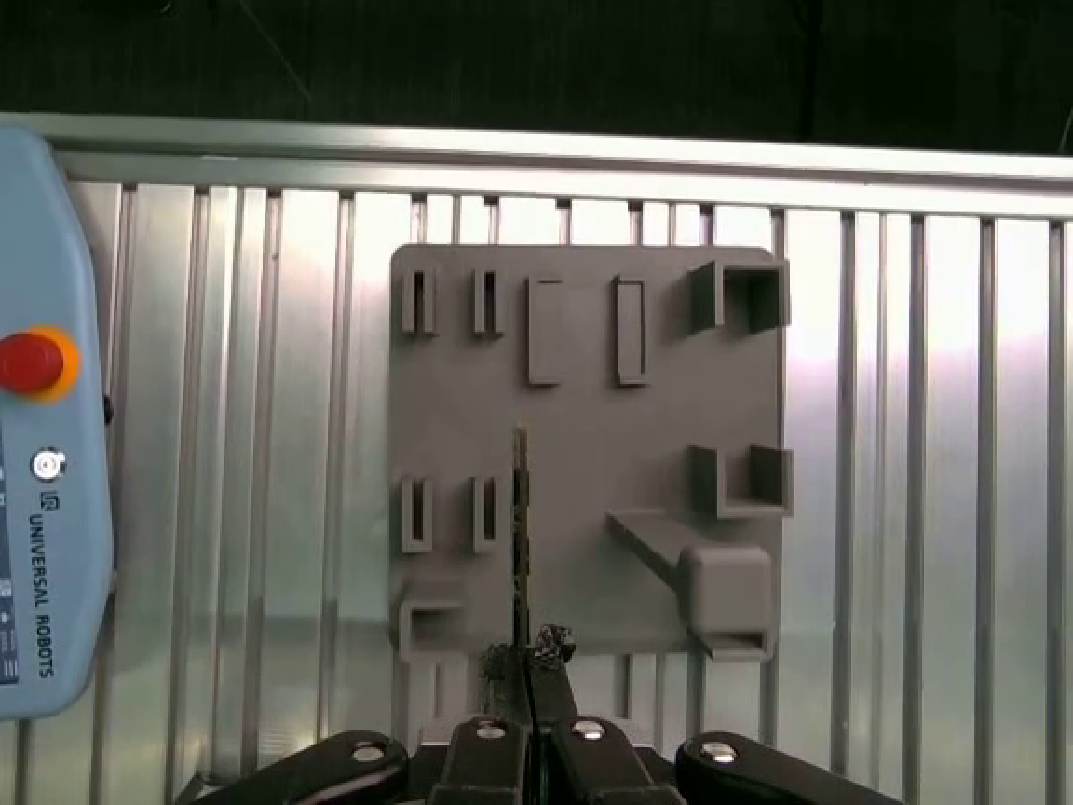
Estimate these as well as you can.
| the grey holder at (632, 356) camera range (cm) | 39 |
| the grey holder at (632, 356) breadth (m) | 0.20 |
